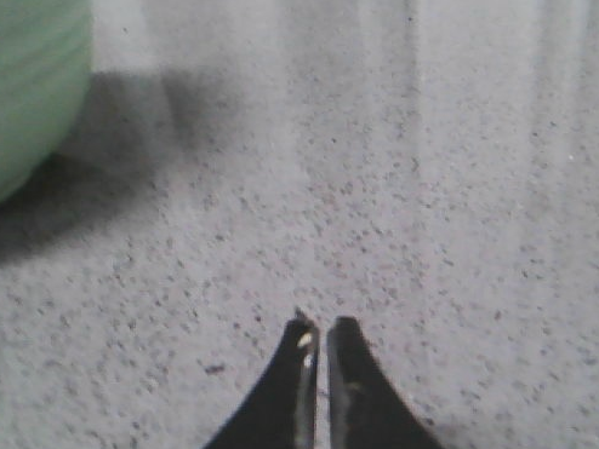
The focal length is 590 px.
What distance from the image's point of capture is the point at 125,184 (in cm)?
28.3

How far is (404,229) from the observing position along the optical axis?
0.23 m

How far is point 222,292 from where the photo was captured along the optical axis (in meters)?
0.21

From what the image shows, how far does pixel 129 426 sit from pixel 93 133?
203 mm

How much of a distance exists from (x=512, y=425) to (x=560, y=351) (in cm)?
3.1

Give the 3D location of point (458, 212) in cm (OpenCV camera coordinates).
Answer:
(6.3, -0.5, 23.3)

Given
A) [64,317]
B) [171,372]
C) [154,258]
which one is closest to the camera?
[171,372]

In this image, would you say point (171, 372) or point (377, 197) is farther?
point (377, 197)

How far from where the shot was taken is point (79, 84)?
26.4 cm

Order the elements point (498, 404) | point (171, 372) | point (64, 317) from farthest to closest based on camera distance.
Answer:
point (64, 317) → point (171, 372) → point (498, 404)

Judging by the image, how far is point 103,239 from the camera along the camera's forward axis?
24.9 centimetres

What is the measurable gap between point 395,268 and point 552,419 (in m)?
0.07

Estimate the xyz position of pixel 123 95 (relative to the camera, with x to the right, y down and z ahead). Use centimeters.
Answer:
(-11.0, -8.1, 37.4)

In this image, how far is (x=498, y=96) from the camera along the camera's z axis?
309 millimetres

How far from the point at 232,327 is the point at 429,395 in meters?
0.07

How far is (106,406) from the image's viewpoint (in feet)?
0.59

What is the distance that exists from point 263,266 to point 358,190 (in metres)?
0.06

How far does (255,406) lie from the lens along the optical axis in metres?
0.08

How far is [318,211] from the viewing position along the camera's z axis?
24.6 cm

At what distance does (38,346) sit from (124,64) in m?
0.26

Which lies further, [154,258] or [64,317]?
[154,258]

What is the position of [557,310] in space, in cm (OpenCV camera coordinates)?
(8.1, 2.7, 18.7)
